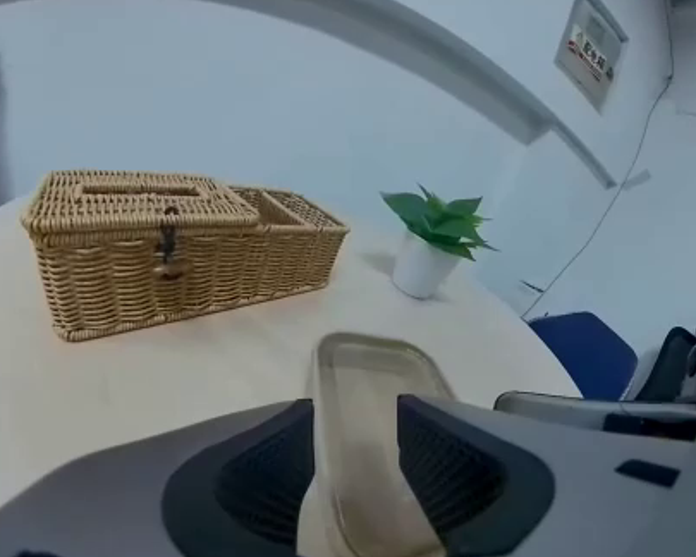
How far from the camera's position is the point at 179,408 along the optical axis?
14.9cm

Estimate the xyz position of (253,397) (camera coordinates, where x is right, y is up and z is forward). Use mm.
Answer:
(-71, -90, 180)

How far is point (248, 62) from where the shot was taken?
759 millimetres

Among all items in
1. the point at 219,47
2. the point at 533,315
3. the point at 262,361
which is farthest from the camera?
the point at 533,315

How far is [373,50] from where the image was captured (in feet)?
2.628

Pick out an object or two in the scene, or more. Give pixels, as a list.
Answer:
- container (373, 373)

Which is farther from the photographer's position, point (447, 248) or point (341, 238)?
point (447, 248)

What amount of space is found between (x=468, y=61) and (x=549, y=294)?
1323 mm

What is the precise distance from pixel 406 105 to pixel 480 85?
1.210ft

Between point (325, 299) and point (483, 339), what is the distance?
0.896 feet

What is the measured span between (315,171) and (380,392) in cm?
98.8

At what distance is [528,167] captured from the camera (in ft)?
3.469

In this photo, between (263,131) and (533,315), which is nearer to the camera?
(263,131)

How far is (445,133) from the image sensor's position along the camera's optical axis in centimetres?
99.9

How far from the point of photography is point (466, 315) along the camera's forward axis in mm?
448

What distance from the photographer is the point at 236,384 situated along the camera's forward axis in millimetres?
184

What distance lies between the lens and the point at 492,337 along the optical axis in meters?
0.411

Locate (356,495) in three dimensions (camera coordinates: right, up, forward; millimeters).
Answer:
(5, -136, 135)
